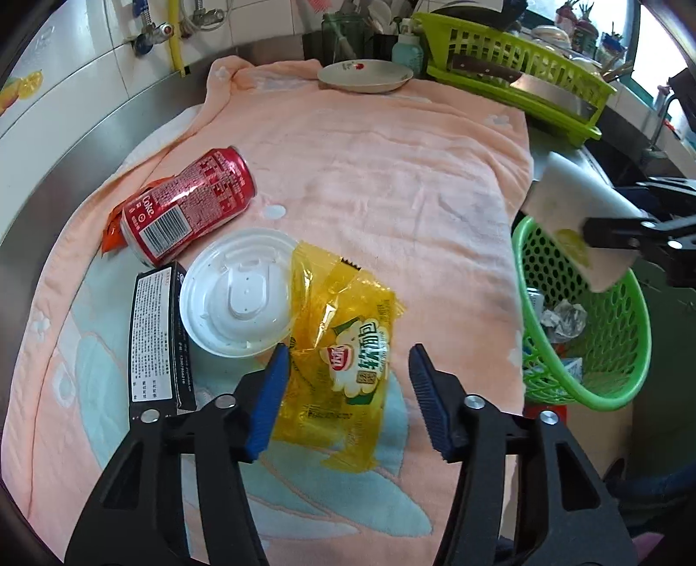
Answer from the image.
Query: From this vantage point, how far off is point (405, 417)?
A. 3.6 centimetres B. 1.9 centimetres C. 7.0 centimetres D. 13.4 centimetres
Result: D. 13.4 centimetres
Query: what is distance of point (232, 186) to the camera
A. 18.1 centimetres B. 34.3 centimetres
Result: A. 18.1 centimetres
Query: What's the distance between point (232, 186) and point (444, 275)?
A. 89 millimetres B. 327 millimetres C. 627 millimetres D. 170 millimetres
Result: D. 170 millimetres
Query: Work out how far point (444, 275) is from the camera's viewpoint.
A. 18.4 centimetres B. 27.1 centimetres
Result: A. 18.4 centimetres
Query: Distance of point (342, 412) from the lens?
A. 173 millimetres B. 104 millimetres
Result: B. 104 millimetres
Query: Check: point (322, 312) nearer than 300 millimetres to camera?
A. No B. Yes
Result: B. Yes
